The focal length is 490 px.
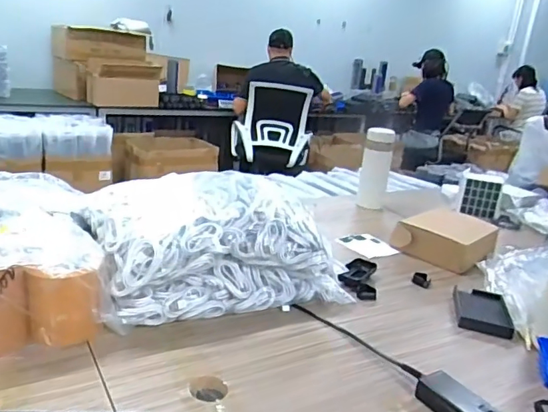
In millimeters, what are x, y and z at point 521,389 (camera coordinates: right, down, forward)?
(394, 293, 822)

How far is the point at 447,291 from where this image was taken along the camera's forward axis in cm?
109.7

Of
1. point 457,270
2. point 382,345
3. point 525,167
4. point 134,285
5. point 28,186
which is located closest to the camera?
point 134,285

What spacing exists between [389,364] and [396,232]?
61.1 centimetres

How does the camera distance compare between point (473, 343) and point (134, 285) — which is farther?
point (473, 343)

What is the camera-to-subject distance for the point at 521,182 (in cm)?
250.1

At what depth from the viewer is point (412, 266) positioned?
1.188m

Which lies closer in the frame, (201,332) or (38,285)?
(38,285)

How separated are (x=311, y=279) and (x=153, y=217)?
33.6cm

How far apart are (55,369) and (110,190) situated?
1.299 ft

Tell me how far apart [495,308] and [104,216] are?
0.810 metres

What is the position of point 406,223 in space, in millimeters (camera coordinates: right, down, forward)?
(345, 45, 1315)

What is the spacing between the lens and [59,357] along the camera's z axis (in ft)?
2.232

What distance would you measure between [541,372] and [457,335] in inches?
5.53

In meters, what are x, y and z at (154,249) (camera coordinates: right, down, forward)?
(-0.187, 0.068, 0.756)

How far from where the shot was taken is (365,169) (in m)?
1.772

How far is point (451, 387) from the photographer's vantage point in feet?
2.352

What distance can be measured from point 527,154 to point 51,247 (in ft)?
7.888

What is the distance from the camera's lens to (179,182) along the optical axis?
1008 millimetres

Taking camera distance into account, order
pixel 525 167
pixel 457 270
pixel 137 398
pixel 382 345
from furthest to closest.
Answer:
pixel 525 167
pixel 457 270
pixel 382 345
pixel 137 398

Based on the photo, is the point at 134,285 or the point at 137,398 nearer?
the point at 137,398

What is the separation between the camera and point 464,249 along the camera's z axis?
120.9 centimetres

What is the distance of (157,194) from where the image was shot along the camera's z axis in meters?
0.933
